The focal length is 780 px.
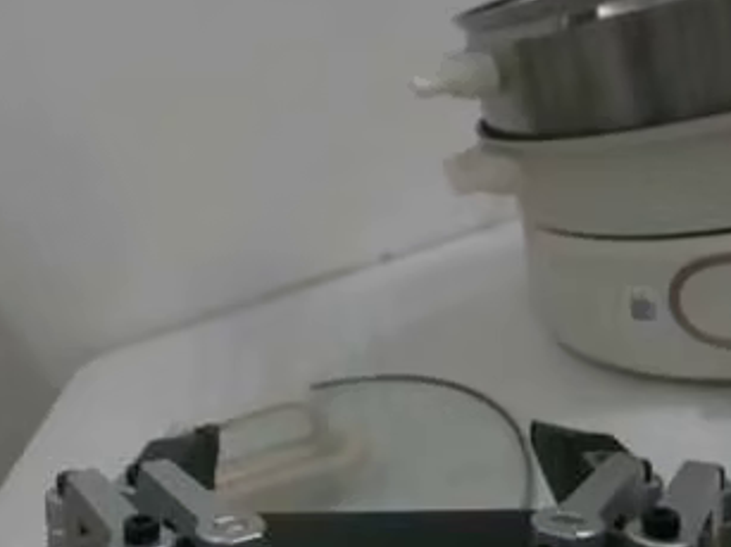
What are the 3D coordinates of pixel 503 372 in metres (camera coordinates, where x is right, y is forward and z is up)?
(0.088, 0.508, -0.063)

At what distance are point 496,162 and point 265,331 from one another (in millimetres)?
326

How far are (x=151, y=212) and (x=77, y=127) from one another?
10.9 cm

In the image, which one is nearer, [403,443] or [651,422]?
[651,422]

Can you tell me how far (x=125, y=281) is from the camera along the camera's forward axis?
2.623 feet

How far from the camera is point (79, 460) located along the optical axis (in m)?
0.574

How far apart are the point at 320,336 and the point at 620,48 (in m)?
0.371

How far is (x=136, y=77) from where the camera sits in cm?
74.2

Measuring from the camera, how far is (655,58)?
360mm

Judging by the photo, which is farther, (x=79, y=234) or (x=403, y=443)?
(x=79, y=234)

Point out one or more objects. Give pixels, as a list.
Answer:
- glass lid (389, 436)

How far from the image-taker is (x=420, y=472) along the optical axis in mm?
429

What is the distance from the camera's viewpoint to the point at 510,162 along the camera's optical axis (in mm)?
456

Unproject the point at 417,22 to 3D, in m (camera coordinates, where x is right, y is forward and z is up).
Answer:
(0.050, 0.747, 0.240)

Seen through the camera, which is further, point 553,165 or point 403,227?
point 403,227

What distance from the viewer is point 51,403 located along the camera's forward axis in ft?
2.730

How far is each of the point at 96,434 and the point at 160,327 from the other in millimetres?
215

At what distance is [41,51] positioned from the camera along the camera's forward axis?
2.394 feet
